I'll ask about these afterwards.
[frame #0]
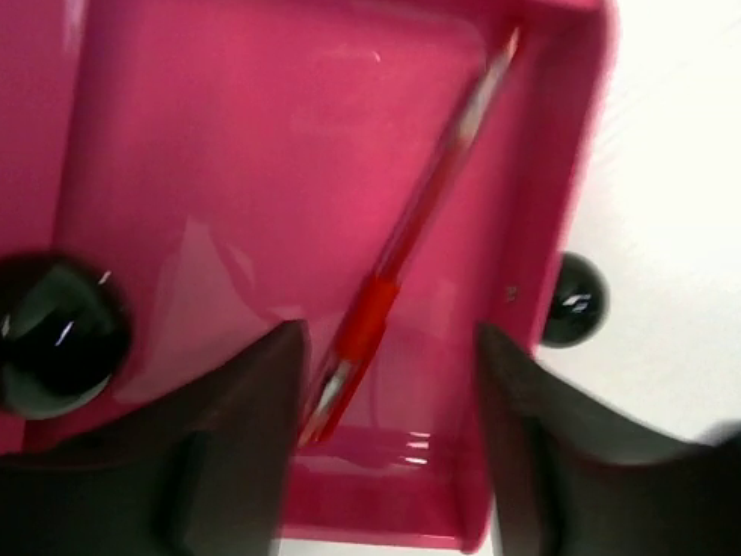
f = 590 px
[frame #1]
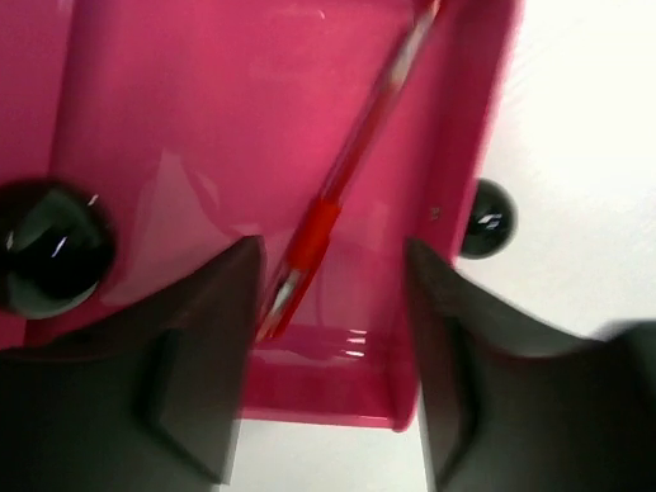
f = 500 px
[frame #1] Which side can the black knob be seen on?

left

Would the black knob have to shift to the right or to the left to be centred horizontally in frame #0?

right

